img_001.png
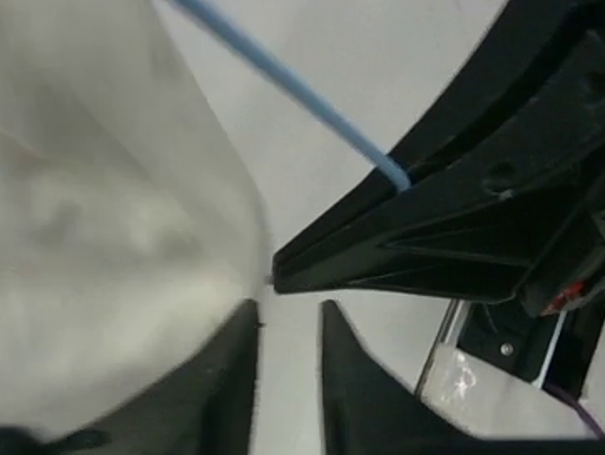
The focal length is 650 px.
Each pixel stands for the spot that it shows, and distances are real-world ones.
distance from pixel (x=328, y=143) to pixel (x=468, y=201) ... 0.39m
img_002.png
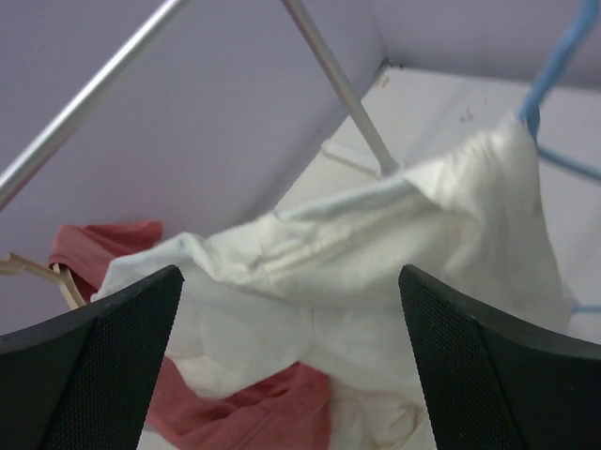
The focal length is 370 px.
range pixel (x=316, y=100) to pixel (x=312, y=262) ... 0.72m
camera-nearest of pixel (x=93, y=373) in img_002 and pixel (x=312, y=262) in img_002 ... pixel (x=93, y=373) in img_002
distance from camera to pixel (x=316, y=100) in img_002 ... 0.82m
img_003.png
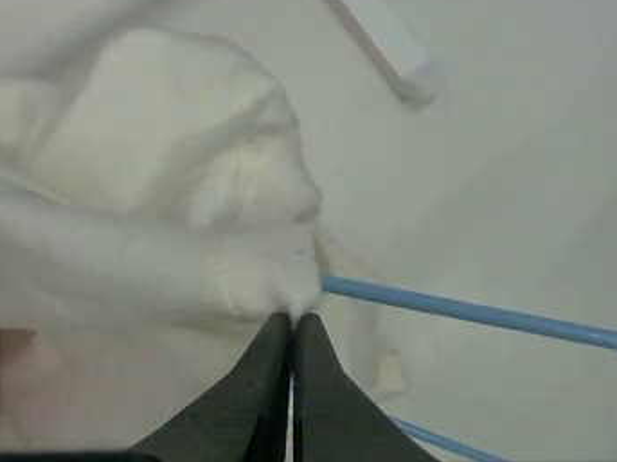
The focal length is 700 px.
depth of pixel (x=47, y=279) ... 0.16m
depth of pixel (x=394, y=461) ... 0.07m
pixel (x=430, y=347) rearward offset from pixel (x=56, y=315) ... 0.34m
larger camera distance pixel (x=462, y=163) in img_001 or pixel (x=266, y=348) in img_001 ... pixel (x=266, y=348) in img_001
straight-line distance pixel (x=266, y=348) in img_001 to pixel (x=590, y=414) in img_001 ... 0.27m
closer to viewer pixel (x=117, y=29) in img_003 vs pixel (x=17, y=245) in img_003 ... pixel (x=17, y=245) in img_003
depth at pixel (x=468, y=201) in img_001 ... 0.18m
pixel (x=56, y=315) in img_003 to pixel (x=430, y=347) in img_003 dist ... 0.37m
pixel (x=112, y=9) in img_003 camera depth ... 0.51m
